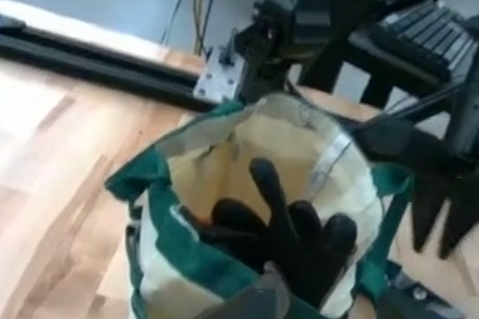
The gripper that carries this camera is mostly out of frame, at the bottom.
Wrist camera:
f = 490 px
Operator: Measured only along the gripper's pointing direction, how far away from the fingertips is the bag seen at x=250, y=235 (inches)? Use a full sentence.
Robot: Only counting the approach direction, the bag seen at x=250, y=235 is forward of the fingertip plane by 6.3 inches.
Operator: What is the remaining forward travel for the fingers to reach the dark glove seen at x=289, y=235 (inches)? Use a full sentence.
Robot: The approach-axis offset between the TCP and the dark glove seen at x=289, y=235 is 6.2 inches.
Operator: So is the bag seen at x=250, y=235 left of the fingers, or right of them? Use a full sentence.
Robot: Aligning the TCP with the bag seen at x=250, y=235 requires a shift to the left.
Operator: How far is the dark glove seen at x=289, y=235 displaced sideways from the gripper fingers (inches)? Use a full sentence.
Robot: The arm's lateral step to align the jaws with the dark glove seen at x=289, y=235 is 0.3 inches left.
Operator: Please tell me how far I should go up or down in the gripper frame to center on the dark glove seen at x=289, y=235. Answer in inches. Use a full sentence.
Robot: The up/down offset of the dark glove seen at x=289, y=235 from the tool axis, in the end effector's frame, is 1.7 inches down.
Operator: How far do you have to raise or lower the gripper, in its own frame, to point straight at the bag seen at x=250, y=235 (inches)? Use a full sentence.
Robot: For the arm to point straight at the bag seen at x=250, y=235, its up/down shift in the tool frame is 1.7 inches down.
